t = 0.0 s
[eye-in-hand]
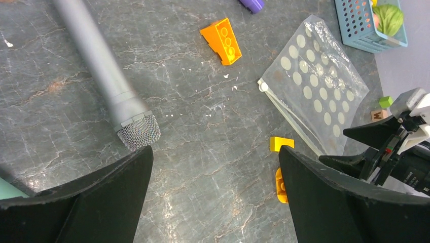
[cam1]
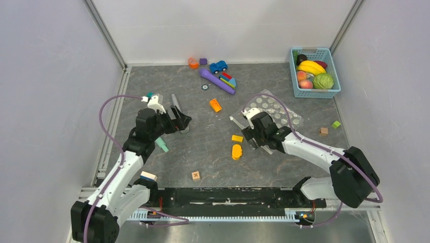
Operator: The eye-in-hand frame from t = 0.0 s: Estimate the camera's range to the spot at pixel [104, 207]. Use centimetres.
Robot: ~8.6 cm
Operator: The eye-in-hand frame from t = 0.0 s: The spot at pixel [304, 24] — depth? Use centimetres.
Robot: ~49.1 cm
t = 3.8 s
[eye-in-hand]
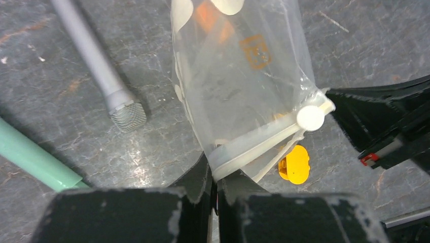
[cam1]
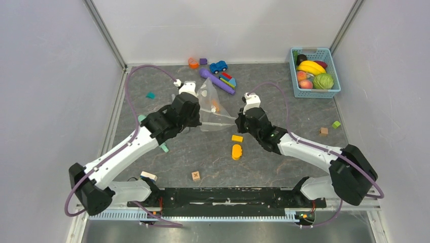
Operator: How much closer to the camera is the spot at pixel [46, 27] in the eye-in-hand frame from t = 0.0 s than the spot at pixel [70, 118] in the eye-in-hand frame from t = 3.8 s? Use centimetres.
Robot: 8.3 cm
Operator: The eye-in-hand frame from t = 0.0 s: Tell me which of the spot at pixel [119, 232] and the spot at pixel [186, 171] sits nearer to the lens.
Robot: the spot at pixel [119, 232]
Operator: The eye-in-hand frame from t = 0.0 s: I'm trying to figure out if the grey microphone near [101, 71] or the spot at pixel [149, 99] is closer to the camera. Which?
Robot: the grey microphone near [101, 71]
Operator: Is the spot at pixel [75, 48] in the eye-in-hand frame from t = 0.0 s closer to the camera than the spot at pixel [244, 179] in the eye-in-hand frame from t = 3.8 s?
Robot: no
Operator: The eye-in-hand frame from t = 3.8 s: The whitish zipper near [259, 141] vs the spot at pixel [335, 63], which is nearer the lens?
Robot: the whitish zipper near [259, 141]
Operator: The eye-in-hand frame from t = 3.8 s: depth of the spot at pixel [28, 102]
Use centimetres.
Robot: ~31.4 cm
